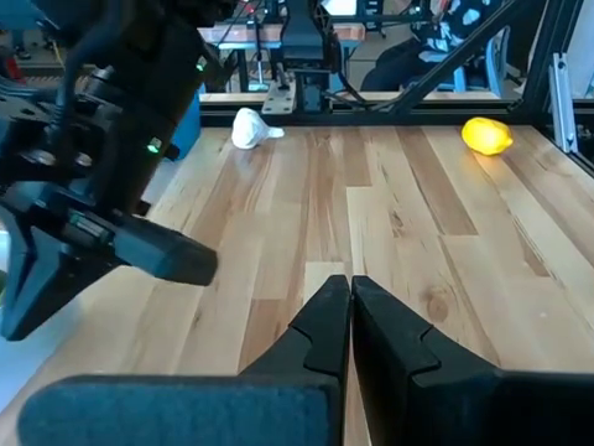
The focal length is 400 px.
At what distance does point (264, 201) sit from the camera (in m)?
0.462

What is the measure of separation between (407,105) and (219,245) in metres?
0.402

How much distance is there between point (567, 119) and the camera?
544 mm

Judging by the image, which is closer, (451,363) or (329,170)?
(451,363)

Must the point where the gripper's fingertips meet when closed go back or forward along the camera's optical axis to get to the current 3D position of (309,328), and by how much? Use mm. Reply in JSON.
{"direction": "back", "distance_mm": 37}

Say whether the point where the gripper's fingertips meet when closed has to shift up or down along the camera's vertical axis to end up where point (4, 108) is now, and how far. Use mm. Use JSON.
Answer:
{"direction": "up", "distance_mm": 69}

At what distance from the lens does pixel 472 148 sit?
21.56 inches

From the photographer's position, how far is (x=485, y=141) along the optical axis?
0.522 m

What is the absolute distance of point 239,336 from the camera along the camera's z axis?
0.299 meters

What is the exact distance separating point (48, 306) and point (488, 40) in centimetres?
61.9

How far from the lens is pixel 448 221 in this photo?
41.2cm

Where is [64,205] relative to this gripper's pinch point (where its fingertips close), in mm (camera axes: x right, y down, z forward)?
(-138, -29, 108)

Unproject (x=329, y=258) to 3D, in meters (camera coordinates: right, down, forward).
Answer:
(0.031, 0.033, 0.371)

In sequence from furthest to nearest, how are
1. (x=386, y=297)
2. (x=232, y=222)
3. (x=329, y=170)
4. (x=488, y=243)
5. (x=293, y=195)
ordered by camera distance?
(x=329, y=170) > (x=293, y=195) > (x=232, y=222) > (x=488, y=243) > (x=386, y=297)

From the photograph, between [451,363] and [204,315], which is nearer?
[451,363]

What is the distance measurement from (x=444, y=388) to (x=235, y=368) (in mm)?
251

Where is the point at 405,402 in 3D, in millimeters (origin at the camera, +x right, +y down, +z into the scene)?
(16, 27, 60)

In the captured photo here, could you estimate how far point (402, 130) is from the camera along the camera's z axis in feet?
2.021

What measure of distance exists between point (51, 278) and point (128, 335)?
0.107 metres

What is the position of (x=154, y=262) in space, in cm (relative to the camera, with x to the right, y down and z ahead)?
(-6.8, 1.9, 19.3)

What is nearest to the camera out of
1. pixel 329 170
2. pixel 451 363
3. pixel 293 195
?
pixel 451 363

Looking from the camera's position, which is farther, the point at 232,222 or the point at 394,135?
the point at 394,135

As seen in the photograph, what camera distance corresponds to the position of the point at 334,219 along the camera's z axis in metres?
0.424

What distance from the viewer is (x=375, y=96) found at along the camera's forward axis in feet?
2.324

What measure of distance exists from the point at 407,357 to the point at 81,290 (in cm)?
21.5

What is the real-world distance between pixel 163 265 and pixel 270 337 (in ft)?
0.421

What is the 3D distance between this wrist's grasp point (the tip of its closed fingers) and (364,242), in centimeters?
28.6
